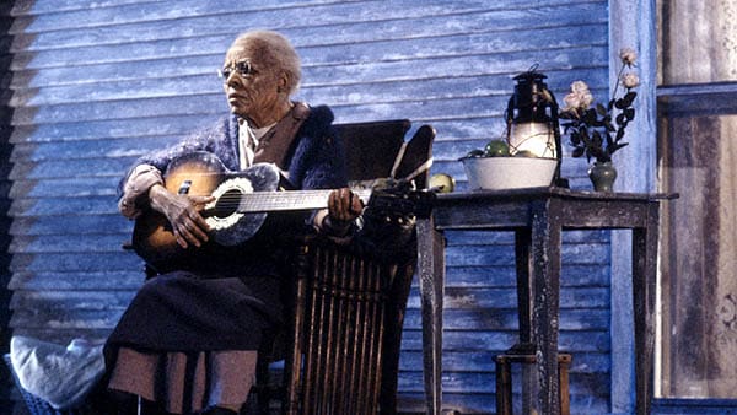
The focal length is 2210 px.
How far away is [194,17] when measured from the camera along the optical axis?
34.4 feet

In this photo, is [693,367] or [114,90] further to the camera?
[114,90]

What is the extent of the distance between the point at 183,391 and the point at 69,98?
431 cm

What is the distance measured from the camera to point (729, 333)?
27.9 feet

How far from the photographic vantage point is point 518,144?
7129 mm

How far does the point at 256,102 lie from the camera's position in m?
8.02

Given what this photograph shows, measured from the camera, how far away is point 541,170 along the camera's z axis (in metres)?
6.68

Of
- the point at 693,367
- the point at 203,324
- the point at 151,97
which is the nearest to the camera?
the point at 203,324

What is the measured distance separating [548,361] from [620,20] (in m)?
2.89

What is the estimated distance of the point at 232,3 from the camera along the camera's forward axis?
33.9 ft

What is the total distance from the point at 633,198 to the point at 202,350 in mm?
1417

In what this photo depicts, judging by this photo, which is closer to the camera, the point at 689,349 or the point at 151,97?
the point at 689,349

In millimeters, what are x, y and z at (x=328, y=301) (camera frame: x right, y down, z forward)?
(-130, 306, 7211)

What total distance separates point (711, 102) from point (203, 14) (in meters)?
2.78

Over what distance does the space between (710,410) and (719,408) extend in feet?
0.13

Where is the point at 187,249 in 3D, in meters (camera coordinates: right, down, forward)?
(-0.62, 0.14, 7.52)

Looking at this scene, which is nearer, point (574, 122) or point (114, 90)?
point (574, 122)

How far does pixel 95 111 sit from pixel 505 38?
8.07 ft

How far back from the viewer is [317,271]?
23.2ft

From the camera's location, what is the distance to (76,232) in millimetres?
10781

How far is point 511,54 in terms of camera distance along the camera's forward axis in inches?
365

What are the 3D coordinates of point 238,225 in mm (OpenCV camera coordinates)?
(-430, 59, 7355)

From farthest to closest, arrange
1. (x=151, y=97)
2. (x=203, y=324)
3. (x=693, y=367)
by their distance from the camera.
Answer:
(x=151, y=97), (x=693, y=367), (x=203, y=324)
